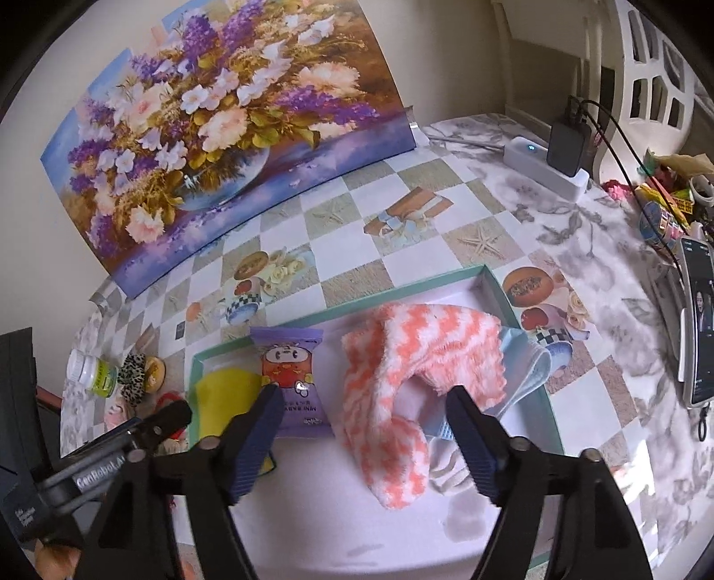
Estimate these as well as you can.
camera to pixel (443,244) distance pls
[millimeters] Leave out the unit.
258
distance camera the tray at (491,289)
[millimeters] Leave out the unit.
200
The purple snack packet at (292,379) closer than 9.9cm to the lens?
No.
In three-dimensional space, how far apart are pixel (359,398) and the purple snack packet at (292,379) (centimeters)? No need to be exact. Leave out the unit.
5
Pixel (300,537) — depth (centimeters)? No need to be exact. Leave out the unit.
16
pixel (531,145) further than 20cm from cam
Yes.
